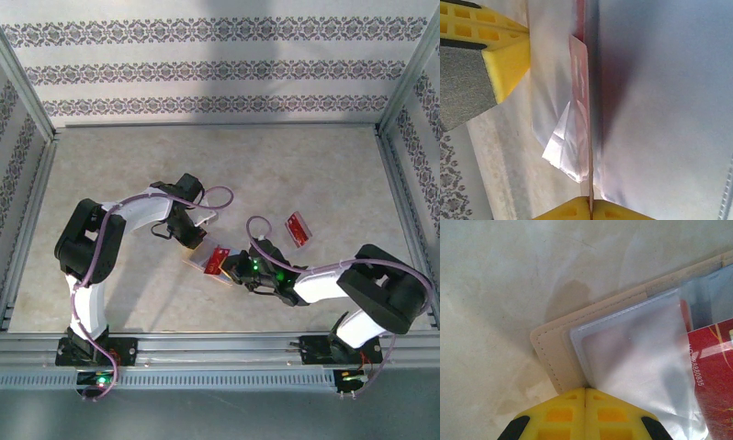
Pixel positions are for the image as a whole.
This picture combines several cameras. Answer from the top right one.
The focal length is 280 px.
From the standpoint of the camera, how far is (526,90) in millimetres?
207

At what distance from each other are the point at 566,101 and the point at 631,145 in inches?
1.44

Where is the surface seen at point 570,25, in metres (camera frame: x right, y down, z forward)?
(-0.007, -0.035, 0.115)

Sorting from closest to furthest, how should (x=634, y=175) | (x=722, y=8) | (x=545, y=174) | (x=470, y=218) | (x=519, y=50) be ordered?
(x=722, y=8) < (x=634, y=175) < (x=519, y=50) < (x=545, y=174) < (x=470, y=218)

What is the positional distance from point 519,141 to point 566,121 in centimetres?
14.2

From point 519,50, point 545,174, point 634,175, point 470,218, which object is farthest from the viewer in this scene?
point 470,218

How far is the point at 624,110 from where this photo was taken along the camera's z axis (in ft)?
0.371

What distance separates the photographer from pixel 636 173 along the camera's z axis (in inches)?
4.57

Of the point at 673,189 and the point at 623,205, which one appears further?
the point at 623,205

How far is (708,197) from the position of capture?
0.086 metres

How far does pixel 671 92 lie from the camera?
8.9 centimetres

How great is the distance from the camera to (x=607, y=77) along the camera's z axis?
0.117m

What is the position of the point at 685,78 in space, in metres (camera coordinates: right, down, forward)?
(0.030, -0.009, 0.083)

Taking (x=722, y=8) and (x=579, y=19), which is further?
(x=579, y=19)

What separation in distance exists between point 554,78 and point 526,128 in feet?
0.353

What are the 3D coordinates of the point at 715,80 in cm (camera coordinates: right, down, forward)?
(3.5, -0.8, 7.5)

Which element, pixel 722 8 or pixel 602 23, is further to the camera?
pixel 602 23

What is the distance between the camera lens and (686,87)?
84 millimetres

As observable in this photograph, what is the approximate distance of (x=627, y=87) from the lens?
0.354 feet

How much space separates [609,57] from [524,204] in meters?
0.254

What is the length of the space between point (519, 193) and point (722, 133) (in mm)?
282

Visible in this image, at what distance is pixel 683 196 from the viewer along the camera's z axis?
0.096 m

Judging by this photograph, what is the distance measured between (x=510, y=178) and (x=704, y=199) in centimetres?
29.5
